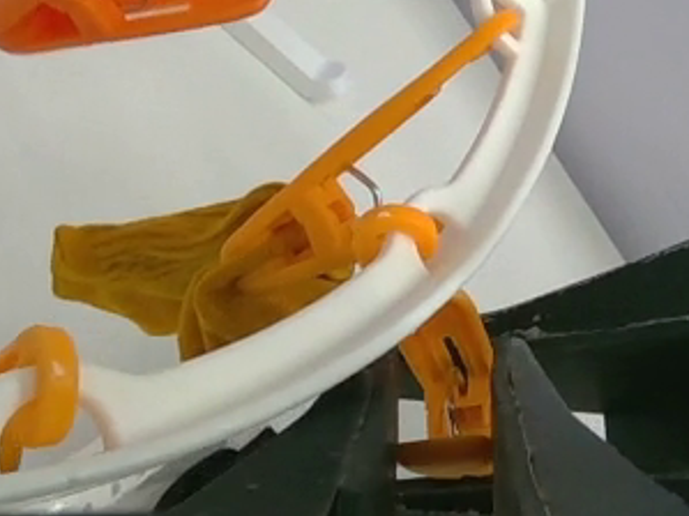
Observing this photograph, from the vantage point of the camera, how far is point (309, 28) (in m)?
0.70

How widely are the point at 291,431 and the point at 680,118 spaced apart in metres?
0.75

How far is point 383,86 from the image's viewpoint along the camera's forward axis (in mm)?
726

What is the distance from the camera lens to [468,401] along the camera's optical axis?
16.0cm

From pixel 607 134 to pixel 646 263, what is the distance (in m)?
0.69

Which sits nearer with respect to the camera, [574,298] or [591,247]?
[574,298]

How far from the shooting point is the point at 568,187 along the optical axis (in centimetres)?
82.9

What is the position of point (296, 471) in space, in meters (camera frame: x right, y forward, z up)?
(-0.005, 0.091, -0.021)

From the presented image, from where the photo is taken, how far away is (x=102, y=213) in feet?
1.73

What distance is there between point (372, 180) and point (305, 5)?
156mm

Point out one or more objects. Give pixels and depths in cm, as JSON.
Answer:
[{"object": "orange clothespin", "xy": [448, 348], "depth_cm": 16.2}]

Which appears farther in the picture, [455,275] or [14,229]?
[14,229]

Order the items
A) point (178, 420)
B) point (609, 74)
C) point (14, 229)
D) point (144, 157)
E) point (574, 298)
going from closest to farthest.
point (178, 420) → point (574, 298) → point (14, 229) → point (144, 157) → point (609, 74)

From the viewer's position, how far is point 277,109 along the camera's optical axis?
0.65 meters

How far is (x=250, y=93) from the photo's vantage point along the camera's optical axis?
63.6 centimetres

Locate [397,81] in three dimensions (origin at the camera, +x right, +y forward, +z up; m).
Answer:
(0.044, 0.739, 0.145)

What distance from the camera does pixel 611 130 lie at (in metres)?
0.82

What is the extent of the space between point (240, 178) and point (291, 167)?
46mm
